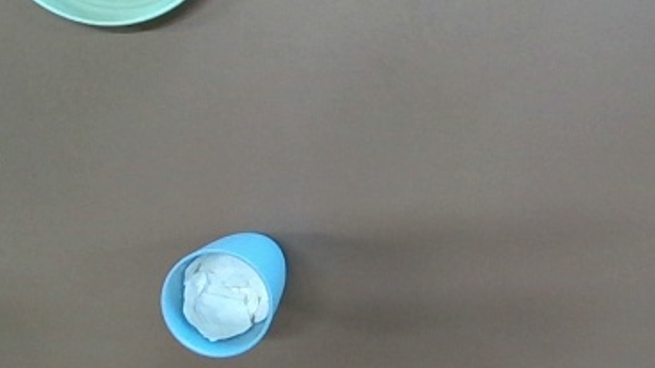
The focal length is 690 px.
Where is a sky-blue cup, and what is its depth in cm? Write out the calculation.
Pixel: (255, 249)
Edge pixels: (203, 247), (253, 345)
Span in pixels = √((253 − 203)² + (345 − 247)²) = 110 px
Actual span ≈ 8.0 cm
Depth = focal length × actual span / span in pixels = 690 × 8.0 / 110 = 50.2 cm
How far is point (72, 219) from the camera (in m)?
0.58
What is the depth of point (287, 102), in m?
0.57
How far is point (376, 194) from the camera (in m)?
0.58
